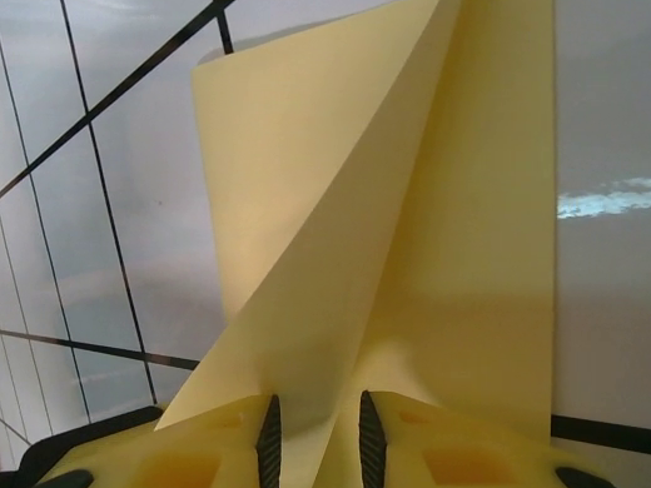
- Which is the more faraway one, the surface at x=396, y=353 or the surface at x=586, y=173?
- I think the surface at x=396, y=353.
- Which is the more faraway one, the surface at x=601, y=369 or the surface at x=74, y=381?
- I think the surface at x=74, y=381.
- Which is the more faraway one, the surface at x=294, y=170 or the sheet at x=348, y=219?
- I think the surface at x=294, y=170.
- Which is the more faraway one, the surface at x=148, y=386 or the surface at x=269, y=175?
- I think the surface at x=148, y=386.
